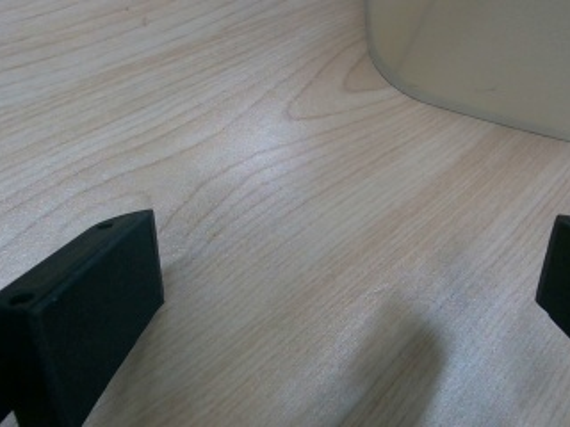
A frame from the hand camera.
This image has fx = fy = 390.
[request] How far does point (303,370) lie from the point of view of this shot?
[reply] Approx. 0.096 m
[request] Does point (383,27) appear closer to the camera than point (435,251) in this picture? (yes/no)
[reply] No
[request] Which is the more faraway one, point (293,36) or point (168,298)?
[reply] Point (293,36)
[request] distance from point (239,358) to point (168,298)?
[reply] Approx. 0.023 m
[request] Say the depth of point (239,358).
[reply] Approx. 0.095 m
